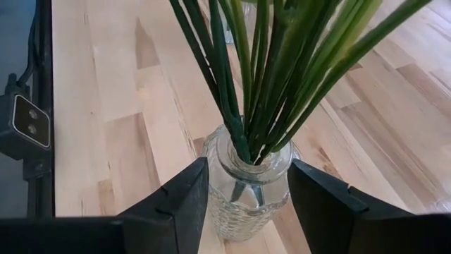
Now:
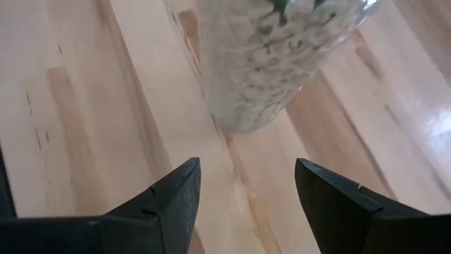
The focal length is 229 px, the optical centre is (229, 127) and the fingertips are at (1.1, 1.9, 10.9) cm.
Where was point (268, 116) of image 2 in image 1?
[255, 230]
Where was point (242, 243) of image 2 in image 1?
out of view
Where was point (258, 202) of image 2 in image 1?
out of view
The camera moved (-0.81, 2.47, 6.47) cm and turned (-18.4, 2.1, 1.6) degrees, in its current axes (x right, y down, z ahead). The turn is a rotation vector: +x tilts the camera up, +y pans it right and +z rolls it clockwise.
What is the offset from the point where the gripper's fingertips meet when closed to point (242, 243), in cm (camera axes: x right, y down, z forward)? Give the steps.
Same point in image 1: out of view, so can't triangulate
Estimated depth ≈ 14.2 cm
Right of the camera = (x - centre x) * depth / focal length = (242 - 229) * 14.2 / 229 = 0.8 cm
Down from the camera = (y - centre y) * depth / focal length = (243 - 127) * 14.2 / 229 = 7.2 cm
Offset = (right, down, depth) - fingertips = (0.8, 7.2, 14.2) - (1.1, 1.9, 10.9) = (-0.3, 5.3, 3.3) cm
If I closed now, would that point be between the fingertips? no
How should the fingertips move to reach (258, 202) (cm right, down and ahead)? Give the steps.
Same point in image 1: out of view, so can't triangulate
Estimated depth ≈ 14.8 cm
Right of the camera = (x - centre x) * depth / focal length = (258 - 229) * 14.8 / 229 = 1.9 cm
Down from the camera = (y - centre y) * depth / focal length = (202 - 127) * 14.8 / 229 = 4.8 cm
Offset = (right, down, depth) - fingertips = (1.9, 4.8, 14.8) - (1.1, 1.9, 10.9) = (0.8, 2.9, 3.9) cm
If I closed now, would that point be between the fingertips? no
